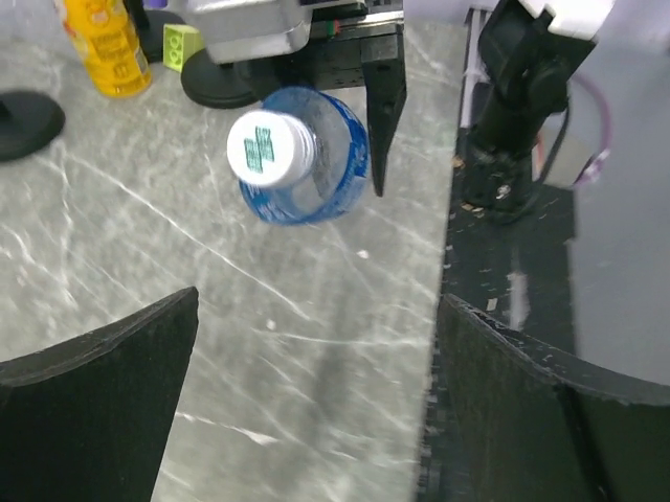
| closest to lens, the cap located at (269, 149) or the surface at (552, 82) | cap located at (269, 149) |
| depth margin the surface at (605, 204) over the surface at (339, 33) (centimeters) | 21.8 |
| the surface at (400, 310) depth (centimeters) | 35.4 |
| distance from camera to the surface at (627, 272) (centimeters) | 37.5 |
| the surface at (104, 449) depth value (centimeters) | 9.0 |
| the surface at (37, 30) z distance from camera (centimeters) | 54.8 |
